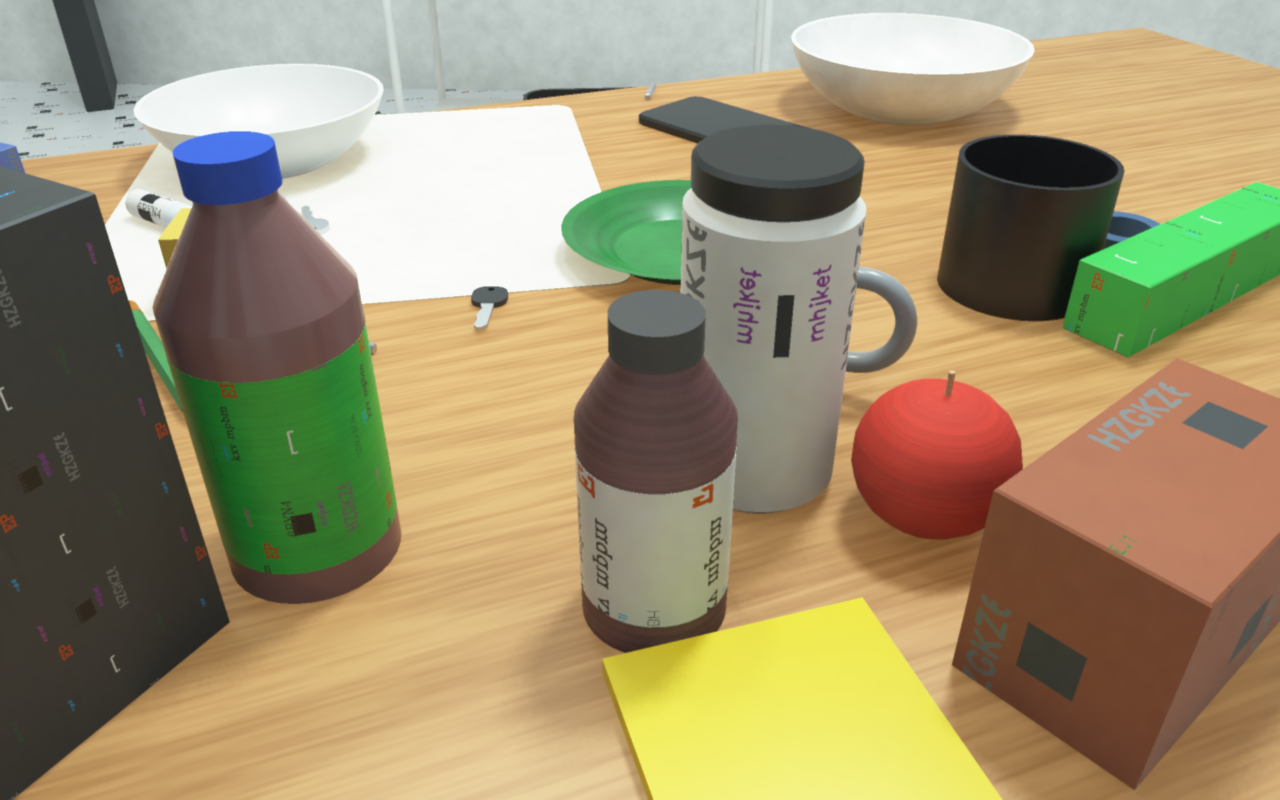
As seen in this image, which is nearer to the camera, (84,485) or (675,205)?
(84,485)

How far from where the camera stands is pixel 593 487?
32.4 cm

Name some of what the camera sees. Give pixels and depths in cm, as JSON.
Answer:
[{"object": "jar", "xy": [776, 296], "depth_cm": 35.7}, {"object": "mug", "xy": [1024, 226], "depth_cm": 52.7}]

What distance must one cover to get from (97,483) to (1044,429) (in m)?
0.387

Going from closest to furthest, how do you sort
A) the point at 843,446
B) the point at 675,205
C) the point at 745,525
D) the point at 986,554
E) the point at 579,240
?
1. the point at 986,554
2. the point at 745,525
3. the point at 843,446
4. the point at 579,240
5. the point at 675,205

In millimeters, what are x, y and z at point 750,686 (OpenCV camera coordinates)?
(36, 94, 334)

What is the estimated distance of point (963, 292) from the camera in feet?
1.860

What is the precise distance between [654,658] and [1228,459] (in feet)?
0.638

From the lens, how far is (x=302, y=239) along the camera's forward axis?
1.072ft

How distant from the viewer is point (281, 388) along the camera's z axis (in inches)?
12.88

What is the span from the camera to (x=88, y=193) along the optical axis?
0.276 m

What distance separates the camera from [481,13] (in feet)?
10.242

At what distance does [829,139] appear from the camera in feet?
1.220

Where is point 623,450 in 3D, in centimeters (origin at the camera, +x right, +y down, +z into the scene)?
(-0.5, 1.5, 30.9)

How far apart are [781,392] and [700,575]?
0.080 m

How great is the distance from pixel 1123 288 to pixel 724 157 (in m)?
0.265

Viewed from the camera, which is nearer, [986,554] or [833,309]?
[986,554]

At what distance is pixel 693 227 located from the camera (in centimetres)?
36.3
